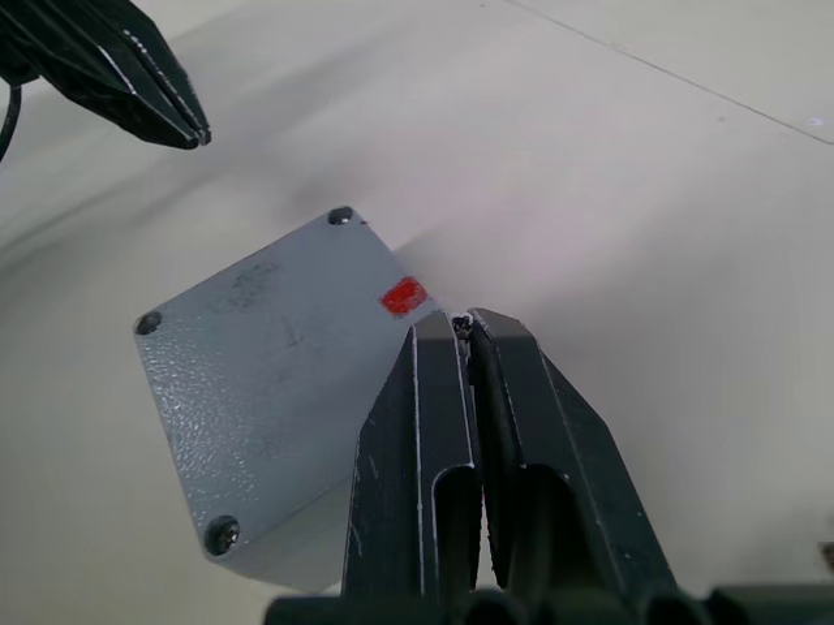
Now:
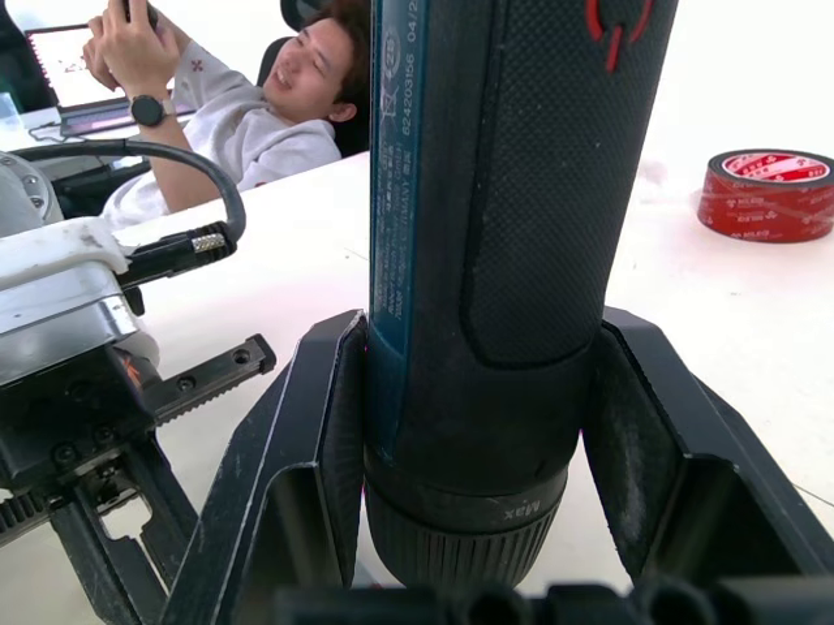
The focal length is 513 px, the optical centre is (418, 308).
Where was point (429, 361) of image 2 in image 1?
moved
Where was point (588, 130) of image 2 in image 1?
moved
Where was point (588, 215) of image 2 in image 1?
moved
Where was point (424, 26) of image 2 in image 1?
moved
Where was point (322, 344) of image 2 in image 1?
on the gripper
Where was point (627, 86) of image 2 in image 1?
moved
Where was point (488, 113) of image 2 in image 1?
moved
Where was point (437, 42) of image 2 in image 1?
moved
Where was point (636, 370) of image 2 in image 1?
on the gripper
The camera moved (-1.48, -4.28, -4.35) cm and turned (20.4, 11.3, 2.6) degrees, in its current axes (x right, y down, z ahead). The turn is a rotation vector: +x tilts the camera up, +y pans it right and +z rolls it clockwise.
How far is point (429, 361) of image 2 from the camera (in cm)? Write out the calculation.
Same point in image 1: it moved, so can't triangulate
Depth by eye ≈ 7.0 cm
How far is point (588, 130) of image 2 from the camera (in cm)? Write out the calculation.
Same point in image 1: it moved, so can't triangulate
Depth by eye ≈ 5.9 cm
